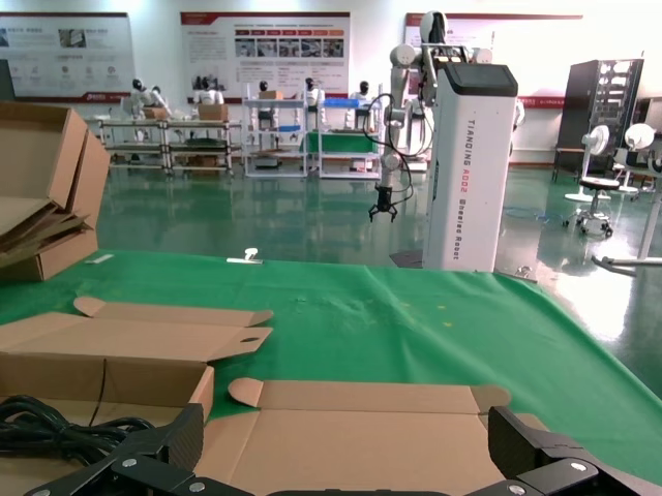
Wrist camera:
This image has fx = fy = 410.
| the surface at [345, 251]–the white cabinet @ [471, 166] distance (millimetres) | 1631 |
| depth order the surface at [623, 222] vs the white cabinet @ [471, 166] - farther | surface at [623, 222] |
| farther from viewpoint the surface at [326, 435] vs the surface at [546, 255] | surface at [546, 255] |
